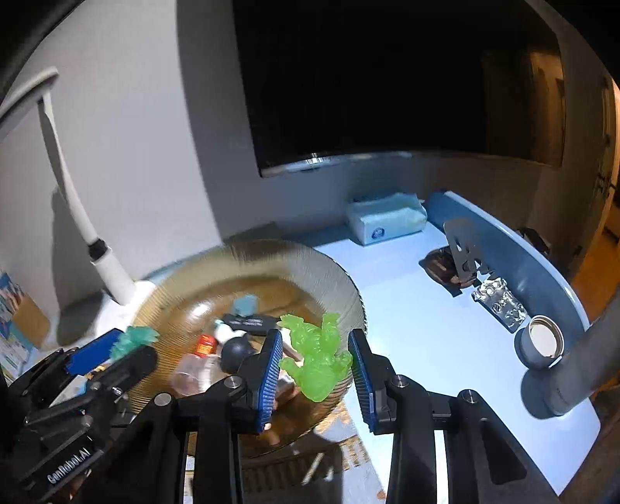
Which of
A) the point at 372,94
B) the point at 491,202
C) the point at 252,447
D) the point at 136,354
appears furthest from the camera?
the point at 491,202

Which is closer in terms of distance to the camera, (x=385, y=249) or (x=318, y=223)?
(x=385, y=249)

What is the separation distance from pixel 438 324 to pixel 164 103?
19.97 inches

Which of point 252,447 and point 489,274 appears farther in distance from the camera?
point 489,274

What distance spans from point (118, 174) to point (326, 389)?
42.7cm

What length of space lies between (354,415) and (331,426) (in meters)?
0.03

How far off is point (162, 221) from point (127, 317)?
179mm

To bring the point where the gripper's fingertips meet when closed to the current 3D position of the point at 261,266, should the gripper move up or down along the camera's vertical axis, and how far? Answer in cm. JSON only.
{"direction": "up", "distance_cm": 4.6}

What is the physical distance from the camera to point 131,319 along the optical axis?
30.6 centimetres

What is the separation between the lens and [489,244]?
12.56 inches

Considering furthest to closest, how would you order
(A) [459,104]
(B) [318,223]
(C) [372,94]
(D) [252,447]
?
1. (B) [318,223]
2. (A) [459,104]
3. (C) [372,94]
4. (D) [252,447]

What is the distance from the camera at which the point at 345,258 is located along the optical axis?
1.319ft

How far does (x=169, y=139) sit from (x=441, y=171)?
56.3cm

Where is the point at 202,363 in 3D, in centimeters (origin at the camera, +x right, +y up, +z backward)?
(-11.7, -9.7, -22.2)

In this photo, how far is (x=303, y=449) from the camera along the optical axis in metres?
0.18

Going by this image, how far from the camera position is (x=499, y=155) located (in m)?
0.34

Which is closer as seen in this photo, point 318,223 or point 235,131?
point 235,131

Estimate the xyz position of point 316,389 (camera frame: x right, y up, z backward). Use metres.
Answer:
(0.002, -0.062, -0.116)

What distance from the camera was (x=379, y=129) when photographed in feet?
0.88

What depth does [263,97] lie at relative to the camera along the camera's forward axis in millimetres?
213

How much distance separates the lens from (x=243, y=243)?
0.32 m

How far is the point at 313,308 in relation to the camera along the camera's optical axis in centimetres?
31.3

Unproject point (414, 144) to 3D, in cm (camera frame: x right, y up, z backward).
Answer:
(15.1, 18.9, -29.4)

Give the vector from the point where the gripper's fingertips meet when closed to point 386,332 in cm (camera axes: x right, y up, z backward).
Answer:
(9.2, -3.8, -15.2)

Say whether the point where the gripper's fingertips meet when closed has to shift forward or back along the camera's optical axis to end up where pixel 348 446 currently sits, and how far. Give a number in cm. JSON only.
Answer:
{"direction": "forward", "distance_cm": 5.2}

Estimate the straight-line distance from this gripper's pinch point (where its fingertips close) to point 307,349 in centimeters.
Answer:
0.8

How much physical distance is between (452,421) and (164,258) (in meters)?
0.48
